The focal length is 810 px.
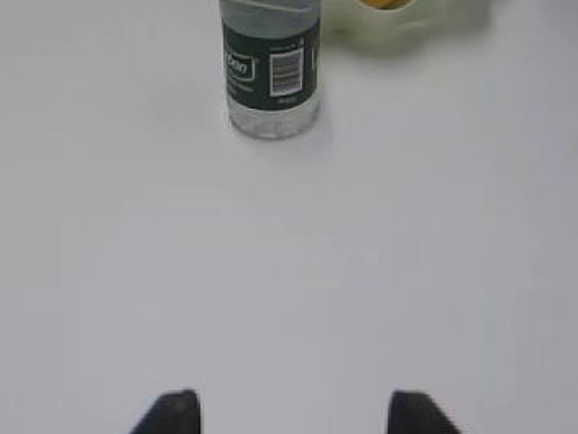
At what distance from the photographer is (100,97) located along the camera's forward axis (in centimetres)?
54.2

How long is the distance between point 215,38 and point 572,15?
26.3 cm

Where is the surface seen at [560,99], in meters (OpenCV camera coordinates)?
(0.179, -0.077, 0.541)

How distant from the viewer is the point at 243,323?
419 mm

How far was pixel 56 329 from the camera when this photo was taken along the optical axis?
16.36 inches

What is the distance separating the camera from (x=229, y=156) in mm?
503

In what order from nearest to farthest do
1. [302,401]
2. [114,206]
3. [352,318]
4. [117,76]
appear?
[302,401]
[352,318]
[114,206]
[117,76]

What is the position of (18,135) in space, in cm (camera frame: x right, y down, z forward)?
(-17.3, -5.2, 51.7)

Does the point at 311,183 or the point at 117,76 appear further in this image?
the point at 117,76

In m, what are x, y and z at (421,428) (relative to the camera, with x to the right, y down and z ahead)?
(0.017, 0.027, 0.103)

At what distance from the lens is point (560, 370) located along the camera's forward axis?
0.401 m

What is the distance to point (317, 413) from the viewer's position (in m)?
0.383

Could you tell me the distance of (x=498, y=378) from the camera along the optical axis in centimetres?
39.7

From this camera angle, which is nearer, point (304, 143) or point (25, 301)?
point (25, 301)

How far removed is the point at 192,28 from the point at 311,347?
288 millimetres

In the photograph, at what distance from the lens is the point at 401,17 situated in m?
0.554

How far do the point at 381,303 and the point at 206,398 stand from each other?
106 millimetres

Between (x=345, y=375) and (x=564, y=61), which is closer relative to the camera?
(x=345, y=375)

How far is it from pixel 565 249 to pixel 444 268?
0.070 metres

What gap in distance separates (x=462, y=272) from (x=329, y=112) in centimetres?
15.0

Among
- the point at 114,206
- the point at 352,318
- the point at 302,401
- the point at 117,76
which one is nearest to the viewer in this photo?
the point at 302,401

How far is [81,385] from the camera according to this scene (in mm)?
393

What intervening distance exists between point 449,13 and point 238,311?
308 millimetres
